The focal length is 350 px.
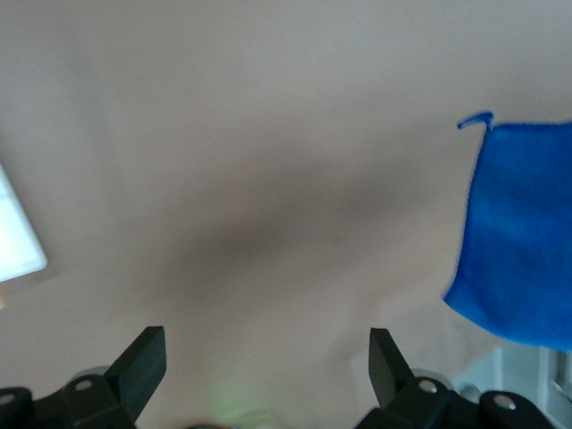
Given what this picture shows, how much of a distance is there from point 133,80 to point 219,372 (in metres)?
0.498

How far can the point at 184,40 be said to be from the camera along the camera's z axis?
474 millimetres

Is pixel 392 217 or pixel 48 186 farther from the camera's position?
pixel 392 217

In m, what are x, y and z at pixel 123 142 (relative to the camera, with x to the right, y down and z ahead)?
(-0.228, -0.105, 0.476)

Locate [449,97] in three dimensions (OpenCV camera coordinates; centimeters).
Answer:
(31.6, -23.7, 67.7)

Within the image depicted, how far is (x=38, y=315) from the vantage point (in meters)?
0.487

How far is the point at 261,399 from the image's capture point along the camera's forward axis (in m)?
0.677

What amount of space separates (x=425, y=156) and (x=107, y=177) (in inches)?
22.45

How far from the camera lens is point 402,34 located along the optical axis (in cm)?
60.3

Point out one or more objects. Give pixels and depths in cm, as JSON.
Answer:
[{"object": "towel", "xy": [523, 232], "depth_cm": 26.0}]

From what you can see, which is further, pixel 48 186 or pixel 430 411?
pixel 48 186

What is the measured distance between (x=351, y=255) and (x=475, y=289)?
39.2 cm

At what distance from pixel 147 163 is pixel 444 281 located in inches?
26.84

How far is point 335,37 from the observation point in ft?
1.829

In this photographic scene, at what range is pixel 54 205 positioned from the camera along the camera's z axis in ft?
1.515

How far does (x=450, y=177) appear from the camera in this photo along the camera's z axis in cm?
72.9

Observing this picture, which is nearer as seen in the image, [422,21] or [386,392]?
[386,392]

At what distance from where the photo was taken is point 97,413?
89mm
